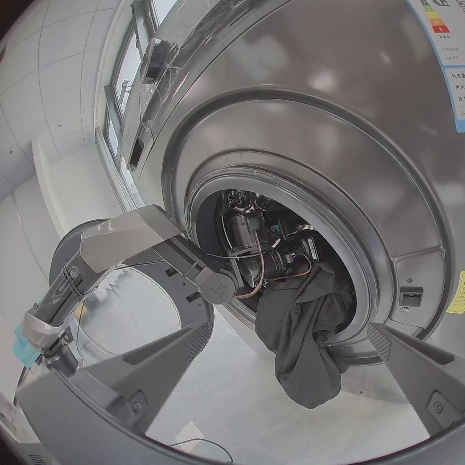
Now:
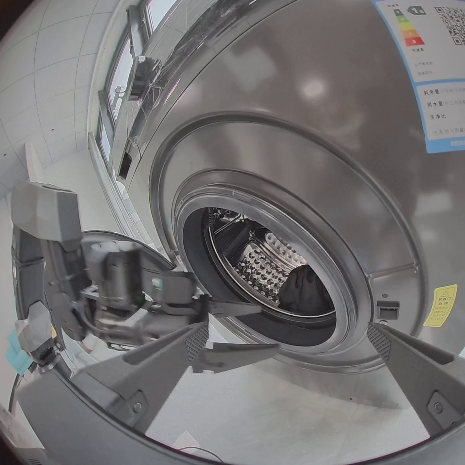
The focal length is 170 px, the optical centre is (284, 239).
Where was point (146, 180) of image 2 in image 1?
[159, 165]
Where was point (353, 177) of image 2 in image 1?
[383, 153]
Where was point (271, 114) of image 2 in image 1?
[299, 89]
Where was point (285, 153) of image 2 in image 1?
[312, 130]
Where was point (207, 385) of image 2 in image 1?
[215, 376]
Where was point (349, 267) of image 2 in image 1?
[374, 249]
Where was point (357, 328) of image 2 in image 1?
[377, 315]
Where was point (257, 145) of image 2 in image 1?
[282, 123]
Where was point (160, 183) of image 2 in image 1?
[174, 168]
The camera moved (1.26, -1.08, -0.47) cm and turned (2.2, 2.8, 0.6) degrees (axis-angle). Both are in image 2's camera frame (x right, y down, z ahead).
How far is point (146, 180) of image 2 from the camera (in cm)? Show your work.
Same point in image 1: (159, 165)
Lens distortion: too large to triangulate
Depth by eye: about 21.9 cm
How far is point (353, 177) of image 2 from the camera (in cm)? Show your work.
Same point in image 1: (383, 153)
Lens distortion: too large to triangulate
Depth by eye: about 9.8 cm
